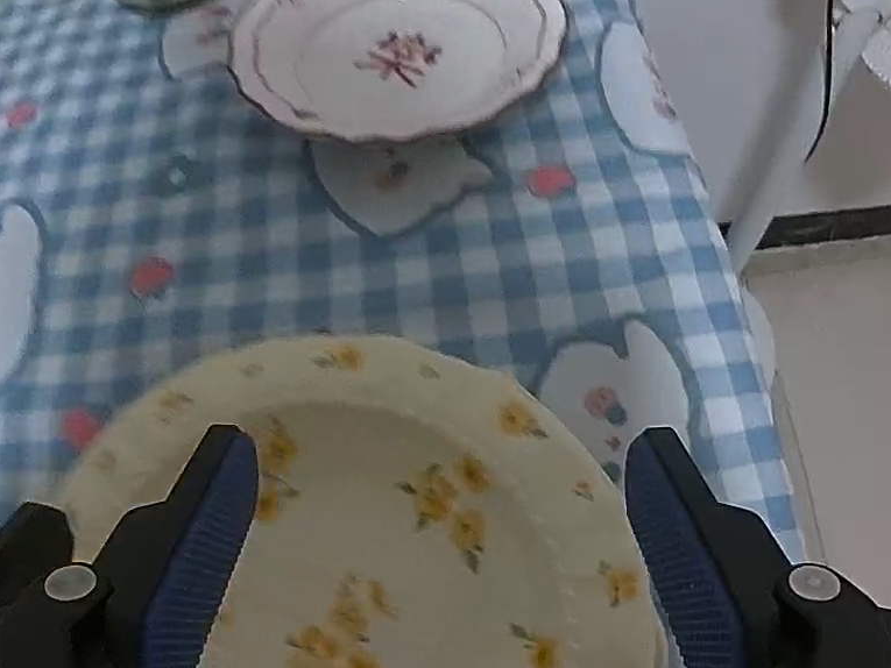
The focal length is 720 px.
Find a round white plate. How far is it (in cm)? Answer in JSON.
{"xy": [422, 34], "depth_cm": 39.1}
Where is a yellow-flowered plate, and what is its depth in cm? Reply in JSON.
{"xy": [435, 659], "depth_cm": 21.0}
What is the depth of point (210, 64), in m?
0.40
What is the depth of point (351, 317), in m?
0.30
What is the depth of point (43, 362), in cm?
29.8
